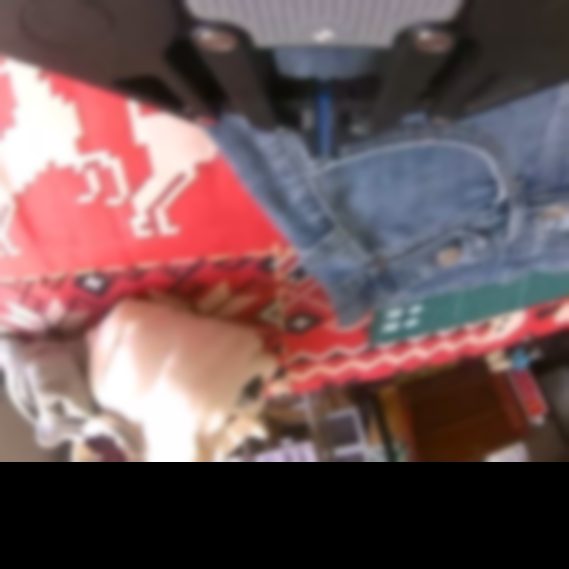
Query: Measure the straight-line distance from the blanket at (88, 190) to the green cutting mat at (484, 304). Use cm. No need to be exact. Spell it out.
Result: Thirty-three centimetres.
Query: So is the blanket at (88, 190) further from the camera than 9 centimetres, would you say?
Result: Yes.
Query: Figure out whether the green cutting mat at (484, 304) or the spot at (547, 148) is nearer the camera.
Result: The spot at (547, 148).
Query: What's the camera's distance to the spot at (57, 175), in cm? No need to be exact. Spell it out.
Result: Seventeen centimetres.
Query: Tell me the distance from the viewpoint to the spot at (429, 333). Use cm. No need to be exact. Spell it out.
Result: Thirty-three centimetres.
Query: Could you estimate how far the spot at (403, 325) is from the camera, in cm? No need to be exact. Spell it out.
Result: Thirty centimetres.
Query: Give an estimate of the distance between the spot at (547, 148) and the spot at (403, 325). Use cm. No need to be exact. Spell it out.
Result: Nineteen centimetres.
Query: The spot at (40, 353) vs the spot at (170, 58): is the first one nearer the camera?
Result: No.
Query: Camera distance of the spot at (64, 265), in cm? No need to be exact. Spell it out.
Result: Twenty-one centimetres.
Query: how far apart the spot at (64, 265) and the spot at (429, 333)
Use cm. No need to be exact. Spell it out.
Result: Thirty-two centimetres.
